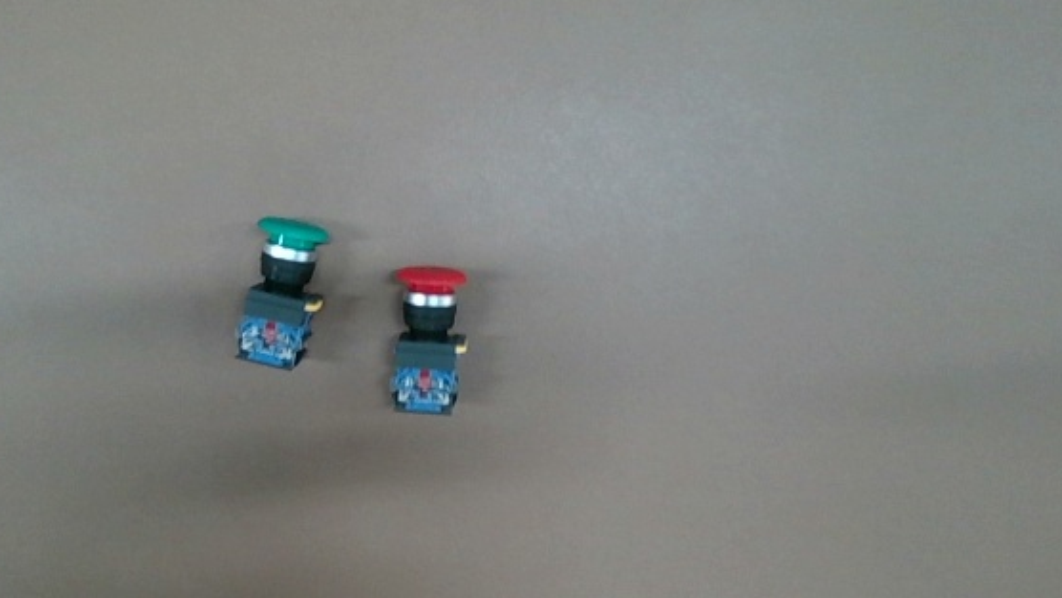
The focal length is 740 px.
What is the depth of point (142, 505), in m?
0.443
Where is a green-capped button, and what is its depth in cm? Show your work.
Position in the image: (293, 234)
Edge pixels: (261, 228), (329, 241)
Size in the image = √((329 − 261)² + (241 − 228)²) = 69 px
True size ≈ 3.5 cm
Depth = focal length × true size / size in the image = 740 × 3.5 / 69 = 37.5 cm
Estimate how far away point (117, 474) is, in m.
0.439
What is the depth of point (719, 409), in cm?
43.0
